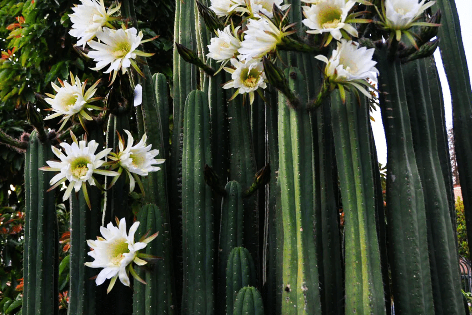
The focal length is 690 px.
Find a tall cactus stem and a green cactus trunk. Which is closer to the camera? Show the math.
Tall cactus stem: at (40, 233), depth ≈ 193.6 cm
Green cactus trunk: at (404, 199), depth ≈ 170.0 cm
Depths: 170.0 < 193.6
Closer: green cactus trunk
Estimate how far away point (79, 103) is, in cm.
186.6
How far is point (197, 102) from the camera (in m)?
1.908
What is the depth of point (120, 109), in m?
1.973
